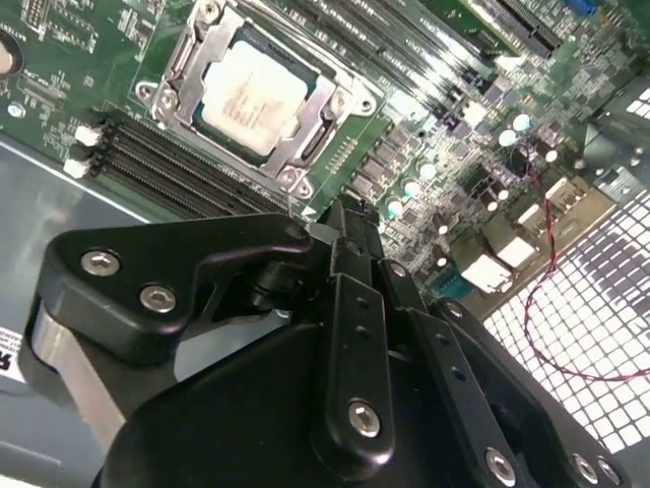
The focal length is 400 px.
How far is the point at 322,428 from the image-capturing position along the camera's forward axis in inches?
2.37

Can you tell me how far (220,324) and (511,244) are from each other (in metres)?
0.163

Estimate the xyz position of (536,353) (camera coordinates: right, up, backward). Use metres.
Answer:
(0.098, -0.051, -0.183)

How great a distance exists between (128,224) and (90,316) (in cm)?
17.2

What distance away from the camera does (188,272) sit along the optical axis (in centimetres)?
7.8

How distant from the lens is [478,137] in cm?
20.5

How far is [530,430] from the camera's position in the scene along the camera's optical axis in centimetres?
8.7

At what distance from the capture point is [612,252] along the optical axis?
0.176m

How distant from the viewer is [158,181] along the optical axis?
0.221 metres

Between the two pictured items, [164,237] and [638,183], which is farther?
[638,183]

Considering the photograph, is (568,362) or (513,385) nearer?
(513,385)

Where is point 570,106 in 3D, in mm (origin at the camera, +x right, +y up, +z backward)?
(121, 66, -195)

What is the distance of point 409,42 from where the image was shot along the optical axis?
0.181m

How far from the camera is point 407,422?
7.4cm

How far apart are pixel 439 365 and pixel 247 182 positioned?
16.4 centimetres

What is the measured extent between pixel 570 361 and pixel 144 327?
172 mm

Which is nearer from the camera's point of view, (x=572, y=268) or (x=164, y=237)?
(x=164, y=237)

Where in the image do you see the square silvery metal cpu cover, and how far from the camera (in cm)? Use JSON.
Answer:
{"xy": [254, 98], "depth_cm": 19.0}
